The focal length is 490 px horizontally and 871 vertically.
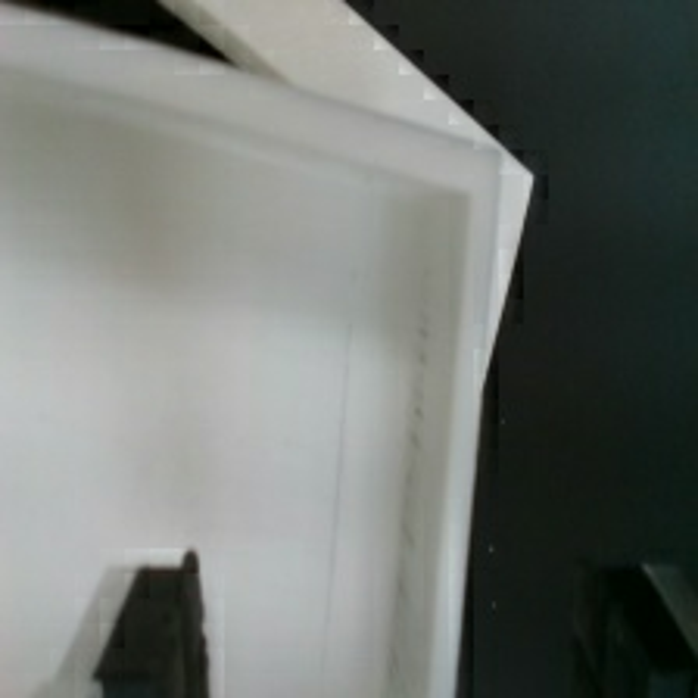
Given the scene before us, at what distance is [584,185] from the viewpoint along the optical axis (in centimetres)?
20.2

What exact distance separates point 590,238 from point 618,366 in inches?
1.31

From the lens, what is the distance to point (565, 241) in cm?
20.2

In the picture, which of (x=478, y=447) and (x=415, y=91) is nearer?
(x=415, y=91)

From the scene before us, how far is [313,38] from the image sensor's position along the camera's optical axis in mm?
157

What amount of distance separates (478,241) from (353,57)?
5.4cm

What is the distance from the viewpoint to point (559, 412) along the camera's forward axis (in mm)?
206

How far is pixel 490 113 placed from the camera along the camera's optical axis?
0.194 m

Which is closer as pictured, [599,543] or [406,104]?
[406,104]

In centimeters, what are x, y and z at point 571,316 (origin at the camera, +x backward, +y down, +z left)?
(-20.4, -0.6, -9.0)

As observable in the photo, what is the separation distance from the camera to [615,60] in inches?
7.90

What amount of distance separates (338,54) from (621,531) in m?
0.164

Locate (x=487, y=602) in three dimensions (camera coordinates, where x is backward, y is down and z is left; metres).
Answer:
(-0.206, 0.061, -0.056)

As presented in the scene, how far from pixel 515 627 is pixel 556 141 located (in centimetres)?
11.4

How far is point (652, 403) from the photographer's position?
212mm

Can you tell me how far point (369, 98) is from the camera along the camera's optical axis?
16.0cm

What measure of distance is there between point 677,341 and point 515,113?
9.2 cm

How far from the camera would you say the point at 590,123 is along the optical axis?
0.201 metres

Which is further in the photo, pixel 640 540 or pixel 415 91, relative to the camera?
pixel 640 540

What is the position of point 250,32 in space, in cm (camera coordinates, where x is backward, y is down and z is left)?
(-15.4, -5.5, 3.2)
